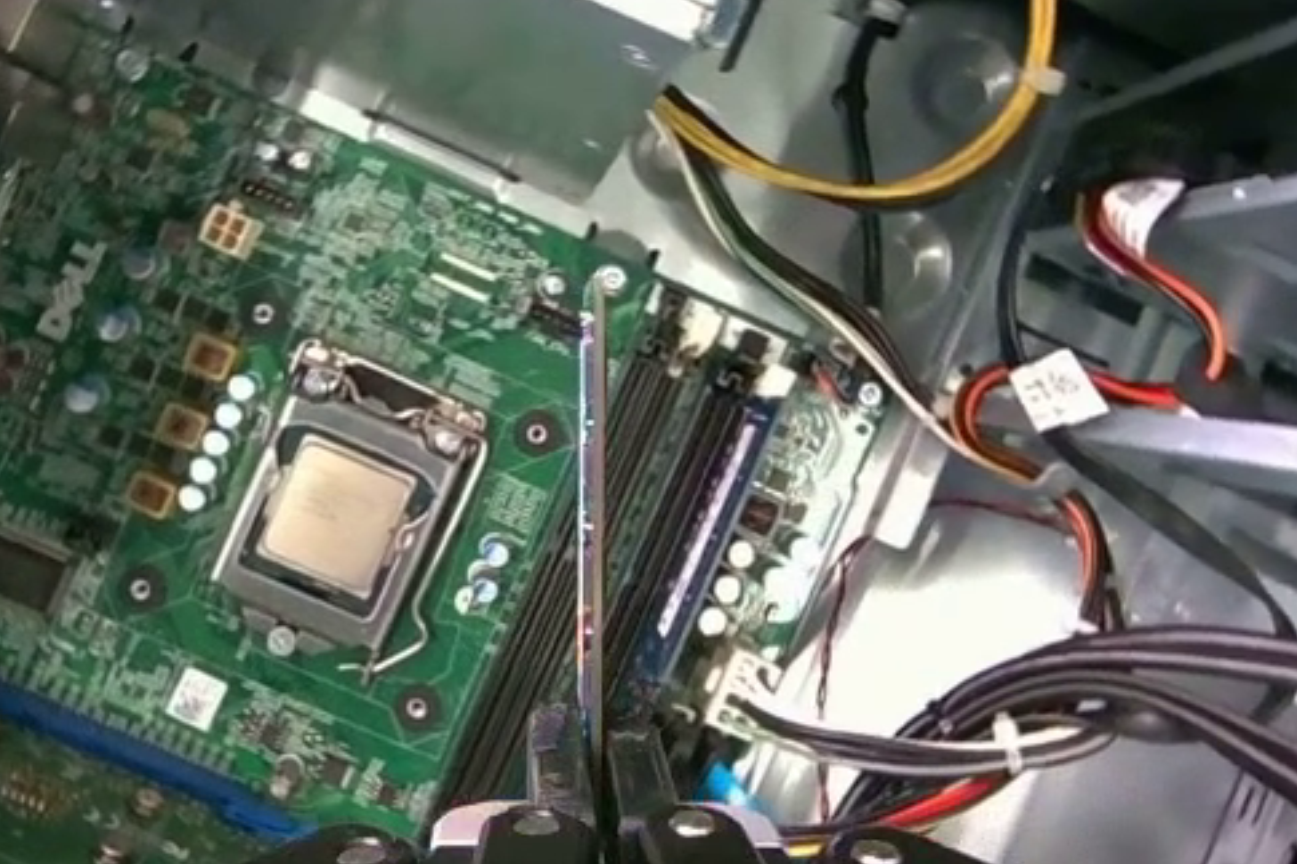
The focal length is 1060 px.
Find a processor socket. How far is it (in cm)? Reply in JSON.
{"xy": [348, 520], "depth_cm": 26.1}
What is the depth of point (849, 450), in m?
0.27
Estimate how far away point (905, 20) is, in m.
0.29
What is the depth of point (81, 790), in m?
0.23
